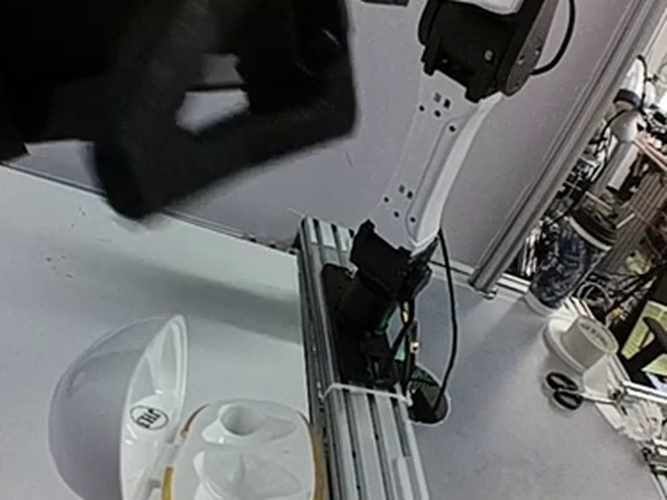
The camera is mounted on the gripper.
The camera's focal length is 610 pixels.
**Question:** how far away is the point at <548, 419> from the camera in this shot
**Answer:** 75.2 cm.

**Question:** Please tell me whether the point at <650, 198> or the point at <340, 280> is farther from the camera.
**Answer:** The point at <650, 198>.

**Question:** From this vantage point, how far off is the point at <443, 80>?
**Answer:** 50.6 cm.

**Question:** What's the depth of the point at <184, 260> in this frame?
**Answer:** 70.7 cm.

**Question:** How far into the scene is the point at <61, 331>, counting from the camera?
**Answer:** 53.0 cm.

